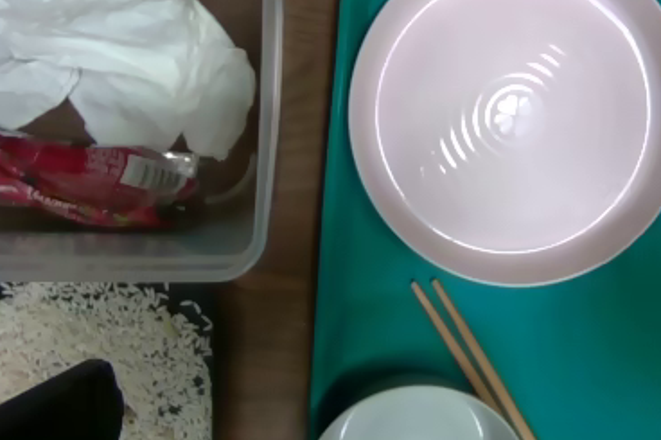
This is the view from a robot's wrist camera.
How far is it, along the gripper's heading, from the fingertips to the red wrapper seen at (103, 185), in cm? The red wrapper seen at (103, 185) lies ahead of the gripper tips, along the gripper axis, by 20.0 centimeters.
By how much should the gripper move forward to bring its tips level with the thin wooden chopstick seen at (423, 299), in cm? The forward offset of the thin wooden chopstick seen at (423, 299) from the gripper's fingertips along the gripper's axis is 20.2 centimeters.
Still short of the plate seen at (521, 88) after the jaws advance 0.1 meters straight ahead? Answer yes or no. Yes
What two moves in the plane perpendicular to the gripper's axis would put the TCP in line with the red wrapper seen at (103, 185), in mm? In the end effector's frame, pointing the fingers straight at the red wrapper seen at (103, 185) calls for a shift of 155 millimeters to the left and 60 millimeters down.
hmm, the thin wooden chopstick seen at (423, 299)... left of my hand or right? The thin wooden chopstick seen at (423, 299) is positioned to the gripper's right.
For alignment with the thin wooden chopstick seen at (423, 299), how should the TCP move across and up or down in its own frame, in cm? To center the thin wooden chopstick seen at (423, 299) on the tool axis, the gripper moves 1.2 centimeters to the right and 13.3 centimeters down.
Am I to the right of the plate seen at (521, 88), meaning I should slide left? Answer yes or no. No
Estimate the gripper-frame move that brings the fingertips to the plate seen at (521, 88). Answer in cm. The TCP reaches the plate seen at (521, 88) after a tool-frame translation of 6.7 centimeters to the right, 2.2 centimeters down and 24.7 centimeters forward.
